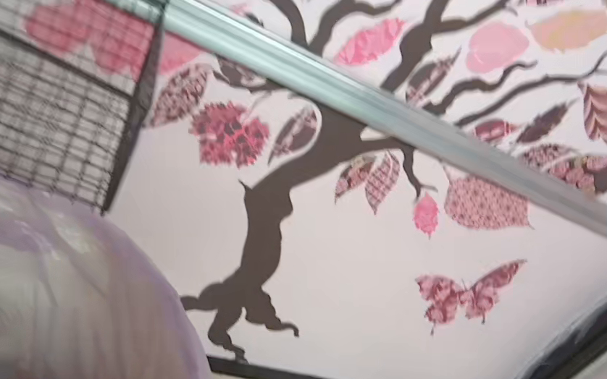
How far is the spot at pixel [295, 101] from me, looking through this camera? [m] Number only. 0.512
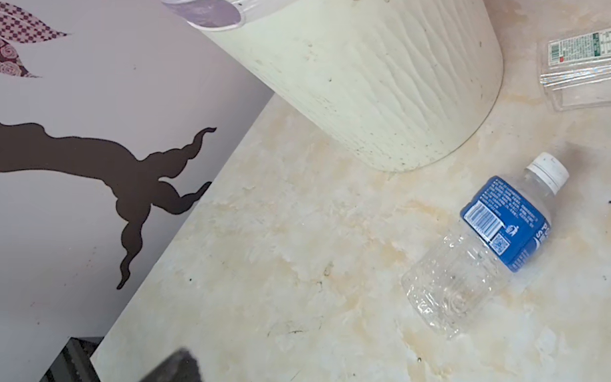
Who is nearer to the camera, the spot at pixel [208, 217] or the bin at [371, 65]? bin at [371, 65]
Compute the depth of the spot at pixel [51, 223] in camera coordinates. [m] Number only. 0.704
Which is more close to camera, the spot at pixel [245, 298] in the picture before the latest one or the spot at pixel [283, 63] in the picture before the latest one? spot at pixel [283, 63] in the picture before the latest one
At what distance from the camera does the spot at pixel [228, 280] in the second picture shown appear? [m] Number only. 0.605
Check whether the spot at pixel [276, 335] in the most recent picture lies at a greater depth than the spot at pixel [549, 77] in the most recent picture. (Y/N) Y
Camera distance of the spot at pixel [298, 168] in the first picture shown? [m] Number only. 0.568
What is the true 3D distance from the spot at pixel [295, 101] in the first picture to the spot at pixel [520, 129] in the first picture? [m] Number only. 0.276
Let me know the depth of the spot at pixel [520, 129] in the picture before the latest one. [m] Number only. 0.580
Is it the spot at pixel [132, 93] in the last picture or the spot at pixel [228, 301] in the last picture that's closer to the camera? spot at pixel [228, 301] in the last picture
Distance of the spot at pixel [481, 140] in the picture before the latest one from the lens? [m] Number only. 0.556
